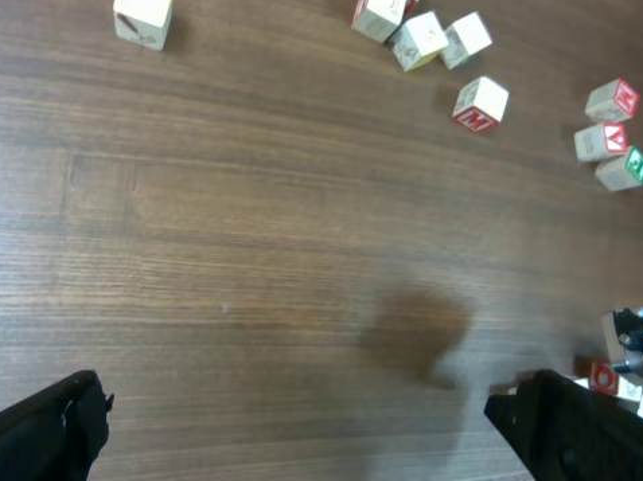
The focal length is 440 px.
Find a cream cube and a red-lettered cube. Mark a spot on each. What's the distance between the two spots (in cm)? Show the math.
Cream cube: pixel (143, 30), depth ≈ 28.1 cm
Red-lettered cube: pixel (483, 97), depth ≈ 36.3 cm
Offset in the image plane ≈ 25.2 cm
Depth offset = 36.3 - 28.1 = 8.2 cm
Total distance = √(offset in the image plane² + depth offset²) = √(25.2² + 8.2²) = 26.5 cm
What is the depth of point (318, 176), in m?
0.332
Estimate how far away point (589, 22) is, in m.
0.473
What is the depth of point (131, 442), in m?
0.264
